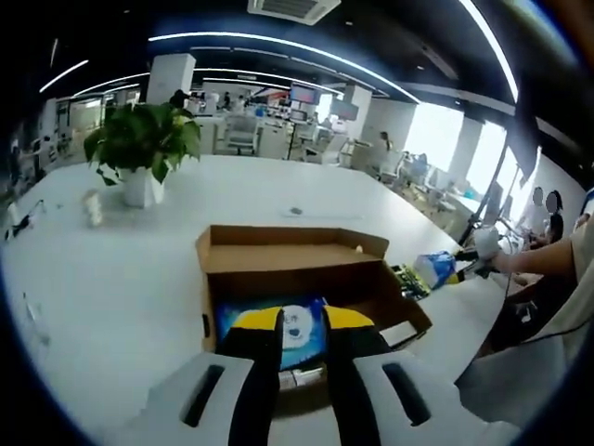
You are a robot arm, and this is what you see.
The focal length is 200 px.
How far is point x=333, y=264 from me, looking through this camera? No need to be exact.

~0.3 m

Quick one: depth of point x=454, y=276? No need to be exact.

~0.4 m

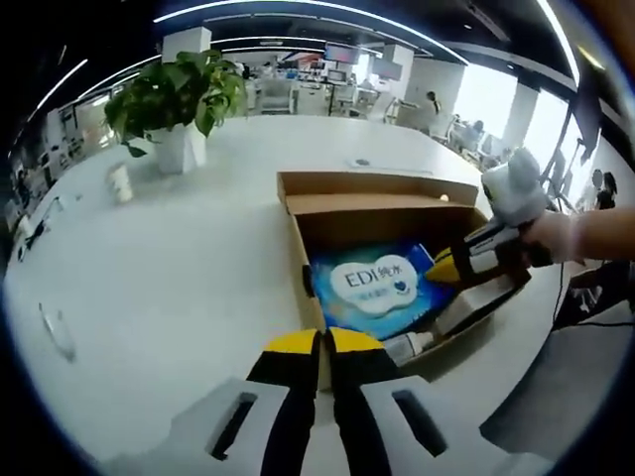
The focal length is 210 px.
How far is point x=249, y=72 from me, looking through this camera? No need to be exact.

~4.2 m

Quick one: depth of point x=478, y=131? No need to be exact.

~3.0 m

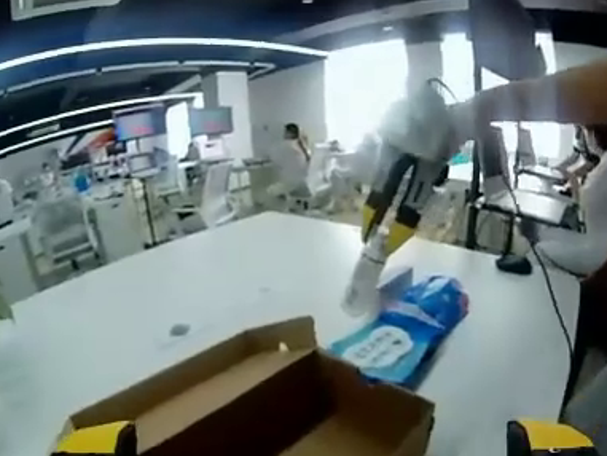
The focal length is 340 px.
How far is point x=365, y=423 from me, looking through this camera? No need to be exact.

~0.3 m

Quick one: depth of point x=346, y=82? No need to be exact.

~5.4 m

